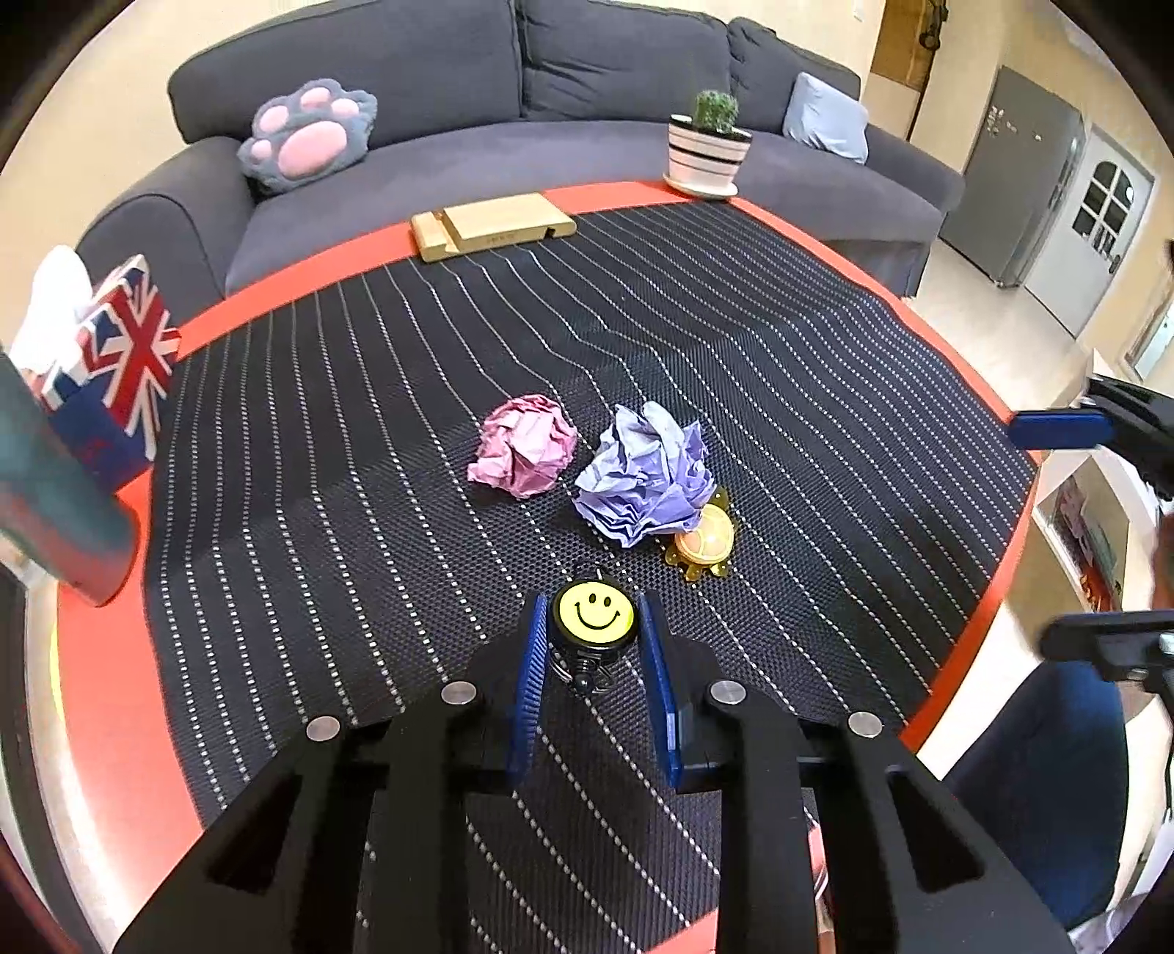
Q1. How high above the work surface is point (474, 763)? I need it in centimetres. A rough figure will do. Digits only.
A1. 8

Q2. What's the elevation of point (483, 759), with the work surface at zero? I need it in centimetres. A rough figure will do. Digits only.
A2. 8

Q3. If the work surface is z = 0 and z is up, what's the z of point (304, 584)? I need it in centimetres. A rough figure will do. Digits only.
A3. 0

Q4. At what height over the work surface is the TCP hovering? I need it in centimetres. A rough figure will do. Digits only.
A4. 3

